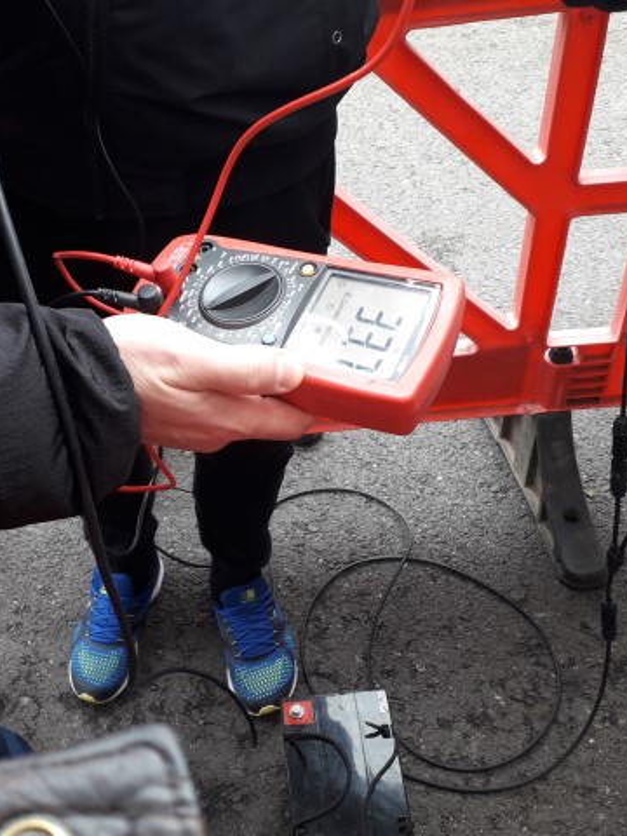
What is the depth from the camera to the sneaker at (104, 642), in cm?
148.8
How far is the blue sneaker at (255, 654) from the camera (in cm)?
145.0
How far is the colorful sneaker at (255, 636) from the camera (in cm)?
145.0
